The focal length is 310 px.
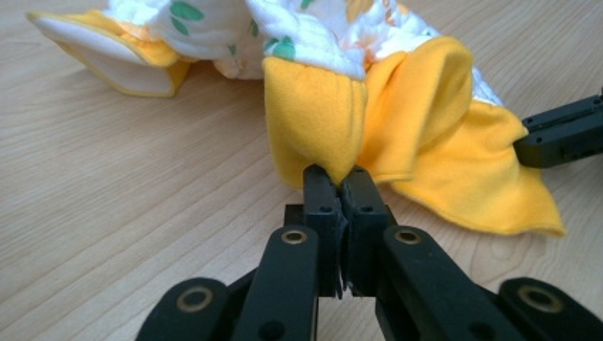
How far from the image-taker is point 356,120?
0.096m

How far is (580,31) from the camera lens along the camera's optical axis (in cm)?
26.9

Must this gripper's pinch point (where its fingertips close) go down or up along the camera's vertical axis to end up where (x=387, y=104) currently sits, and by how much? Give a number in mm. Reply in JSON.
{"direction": "up", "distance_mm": 38}

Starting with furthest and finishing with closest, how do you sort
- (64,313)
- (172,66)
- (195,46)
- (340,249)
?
(172,66)
(195,46)
(64,313)
(340,249)

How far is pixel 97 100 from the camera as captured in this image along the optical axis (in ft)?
0.594

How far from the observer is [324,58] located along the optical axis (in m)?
0.093

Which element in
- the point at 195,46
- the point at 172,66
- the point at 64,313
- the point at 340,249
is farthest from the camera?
the point at 172,66

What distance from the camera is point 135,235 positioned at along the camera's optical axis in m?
0.142

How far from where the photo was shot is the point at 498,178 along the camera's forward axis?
0.157 m

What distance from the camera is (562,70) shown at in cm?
23.8

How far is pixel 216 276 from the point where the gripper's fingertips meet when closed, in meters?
0.065

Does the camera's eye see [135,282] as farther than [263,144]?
No

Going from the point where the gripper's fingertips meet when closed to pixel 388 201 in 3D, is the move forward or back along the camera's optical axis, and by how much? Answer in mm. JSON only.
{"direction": "forward", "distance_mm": 49}

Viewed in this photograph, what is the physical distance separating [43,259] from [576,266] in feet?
0.820

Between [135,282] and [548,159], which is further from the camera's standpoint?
[548,159]

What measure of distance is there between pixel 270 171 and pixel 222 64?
6.5 centimetres

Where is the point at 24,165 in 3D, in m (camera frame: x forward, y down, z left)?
(0.155, -0.003, 0.140)

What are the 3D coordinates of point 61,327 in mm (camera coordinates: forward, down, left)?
(120, 62, 94)

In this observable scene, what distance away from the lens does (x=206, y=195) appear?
0.156 metres

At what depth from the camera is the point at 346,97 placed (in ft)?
0.307

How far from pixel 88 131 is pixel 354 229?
164 millimetres

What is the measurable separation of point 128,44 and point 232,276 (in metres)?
0.123

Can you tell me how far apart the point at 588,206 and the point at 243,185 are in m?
0.192

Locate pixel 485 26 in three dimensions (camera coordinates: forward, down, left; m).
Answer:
(0.261, -0.123, -0.157)

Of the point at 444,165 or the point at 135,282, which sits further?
the point at 444,165

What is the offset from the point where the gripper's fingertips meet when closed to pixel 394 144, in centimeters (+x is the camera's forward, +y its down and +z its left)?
(0.7, -1.8, -2.7)
